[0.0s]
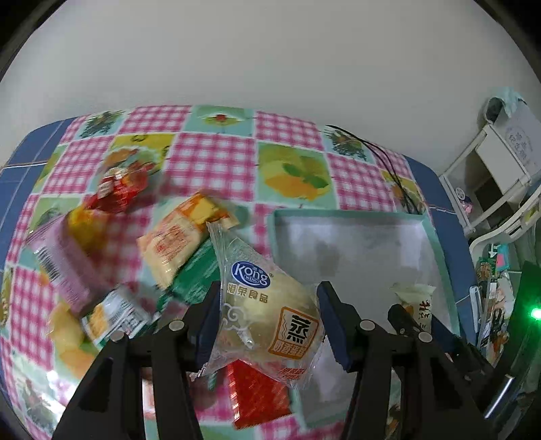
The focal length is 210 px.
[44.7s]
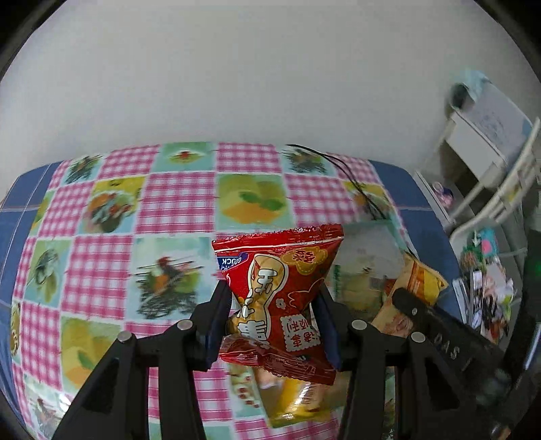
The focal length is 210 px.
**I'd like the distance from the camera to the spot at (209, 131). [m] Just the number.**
0.381

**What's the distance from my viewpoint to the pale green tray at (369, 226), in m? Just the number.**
0.333

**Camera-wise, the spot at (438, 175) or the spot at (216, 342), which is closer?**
spot at (216, 342)

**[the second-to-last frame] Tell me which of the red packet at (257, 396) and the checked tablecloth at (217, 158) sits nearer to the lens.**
red packet

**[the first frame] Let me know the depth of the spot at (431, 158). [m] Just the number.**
0.462

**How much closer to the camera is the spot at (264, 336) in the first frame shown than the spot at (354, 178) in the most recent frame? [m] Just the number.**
0.332

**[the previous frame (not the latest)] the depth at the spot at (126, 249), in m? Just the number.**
0.196

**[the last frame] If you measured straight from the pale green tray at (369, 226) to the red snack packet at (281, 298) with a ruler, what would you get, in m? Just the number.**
0.298

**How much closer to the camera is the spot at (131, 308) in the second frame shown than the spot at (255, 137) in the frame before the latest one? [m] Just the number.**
0.108

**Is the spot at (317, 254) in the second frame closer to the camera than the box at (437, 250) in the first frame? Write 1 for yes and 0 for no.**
1

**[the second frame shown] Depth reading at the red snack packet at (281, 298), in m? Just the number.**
0.091

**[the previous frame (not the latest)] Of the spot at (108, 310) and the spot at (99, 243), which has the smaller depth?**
spot at (108, 310)

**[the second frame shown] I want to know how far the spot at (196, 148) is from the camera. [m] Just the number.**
0.379

